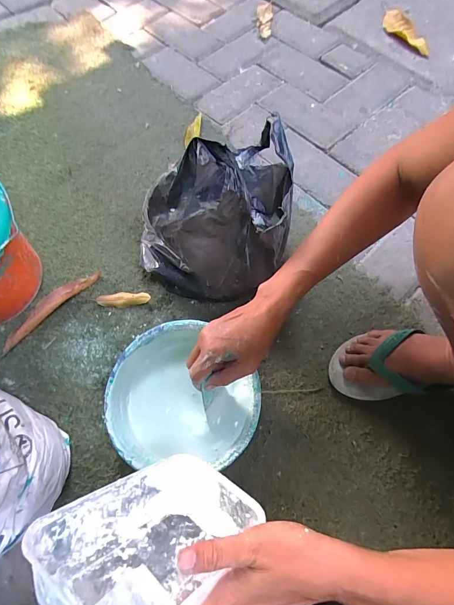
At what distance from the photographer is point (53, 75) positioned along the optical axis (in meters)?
0.78

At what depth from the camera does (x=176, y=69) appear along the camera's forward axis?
0.80 metres

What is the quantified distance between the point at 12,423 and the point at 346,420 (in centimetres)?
44.8

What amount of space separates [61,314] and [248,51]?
77.9 cm

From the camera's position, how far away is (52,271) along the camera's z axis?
564 mm

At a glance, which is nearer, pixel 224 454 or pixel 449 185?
pixel 449 185

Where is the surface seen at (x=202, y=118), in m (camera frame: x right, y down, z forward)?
(-0.053, -0.392, 0.699)

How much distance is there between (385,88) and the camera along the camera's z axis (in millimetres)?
743

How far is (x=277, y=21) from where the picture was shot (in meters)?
0.86

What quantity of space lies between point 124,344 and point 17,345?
167 mm

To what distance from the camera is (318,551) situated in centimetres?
23.2

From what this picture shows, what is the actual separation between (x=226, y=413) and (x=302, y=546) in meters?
0.21

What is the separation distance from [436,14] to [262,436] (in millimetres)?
1115

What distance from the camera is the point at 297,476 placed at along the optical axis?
1.454 feet

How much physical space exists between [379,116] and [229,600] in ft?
2.84

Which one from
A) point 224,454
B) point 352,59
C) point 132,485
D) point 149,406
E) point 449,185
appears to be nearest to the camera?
point 449,185

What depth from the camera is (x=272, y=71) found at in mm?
802

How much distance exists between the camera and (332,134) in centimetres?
69.9

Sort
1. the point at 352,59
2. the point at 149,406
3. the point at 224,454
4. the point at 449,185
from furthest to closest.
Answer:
the point at 352,59, the point at 149,406, the point at 224,454, the point at 449,185

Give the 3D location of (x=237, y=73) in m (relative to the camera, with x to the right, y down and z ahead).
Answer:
(0.026, -0.556, 0.799)

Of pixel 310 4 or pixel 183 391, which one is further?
pixel 310 4

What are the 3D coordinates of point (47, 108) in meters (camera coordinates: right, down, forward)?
(-0.407, -0.439, 0.746)

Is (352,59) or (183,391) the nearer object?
(183,391)
